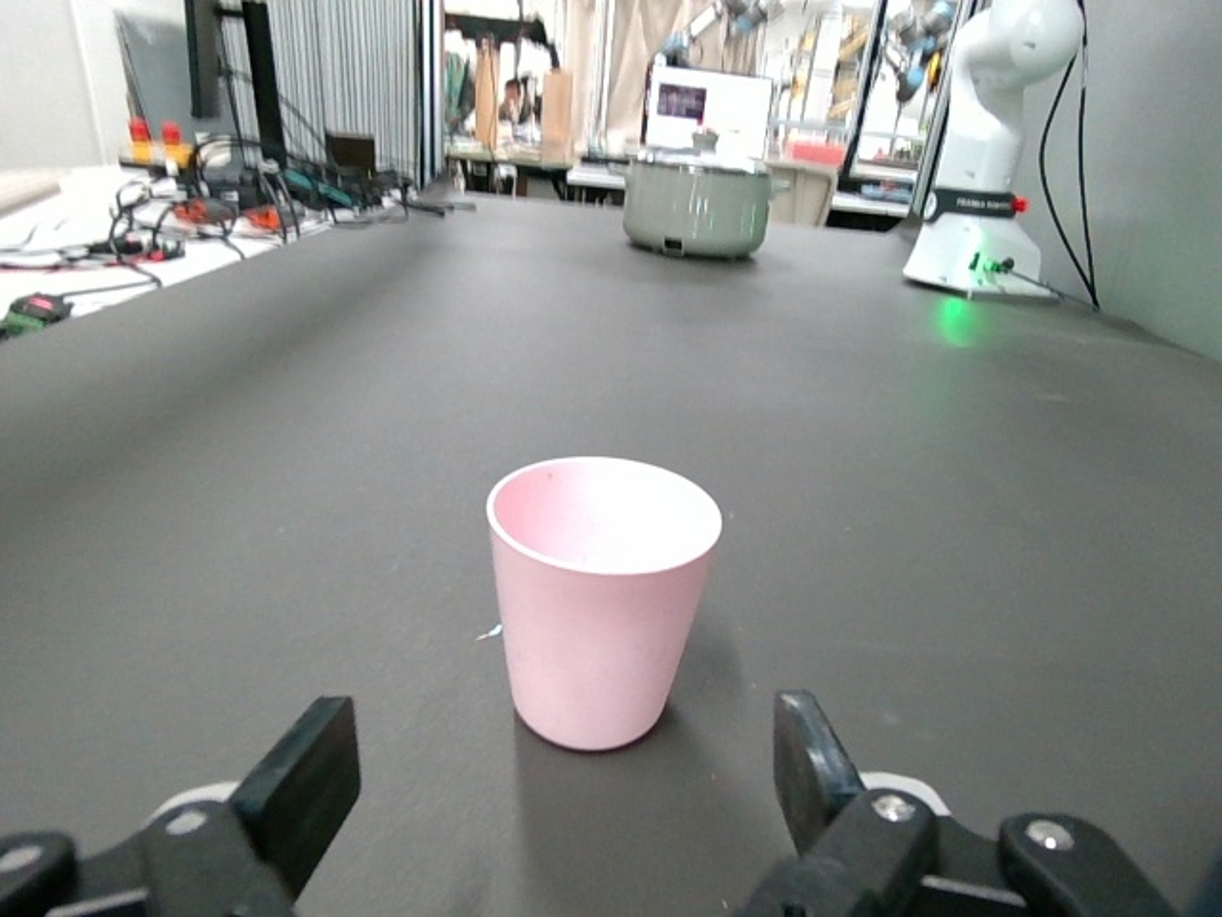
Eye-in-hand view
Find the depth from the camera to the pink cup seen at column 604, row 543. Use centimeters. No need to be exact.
approximately 28 cm
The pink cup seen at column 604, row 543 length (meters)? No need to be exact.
approximately 0.10 m
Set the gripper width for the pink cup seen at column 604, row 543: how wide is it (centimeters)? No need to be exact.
approximately 6 cm
